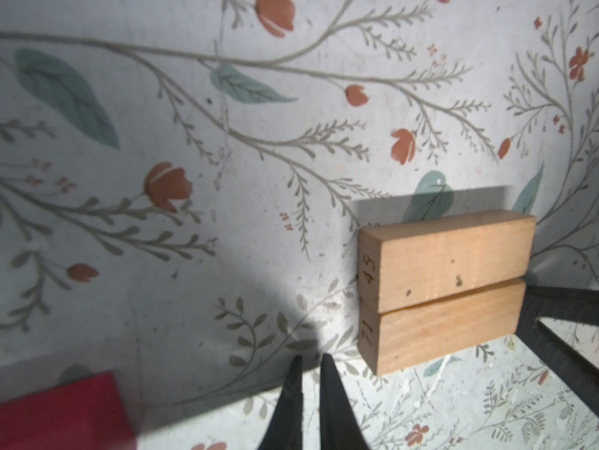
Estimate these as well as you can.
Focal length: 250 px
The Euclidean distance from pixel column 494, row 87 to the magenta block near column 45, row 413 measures 172 mm.
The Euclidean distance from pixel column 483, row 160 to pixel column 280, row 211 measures 88 mm.
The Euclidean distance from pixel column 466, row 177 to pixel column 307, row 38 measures 79 mm.
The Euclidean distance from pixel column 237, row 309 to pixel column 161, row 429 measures 45 mm.
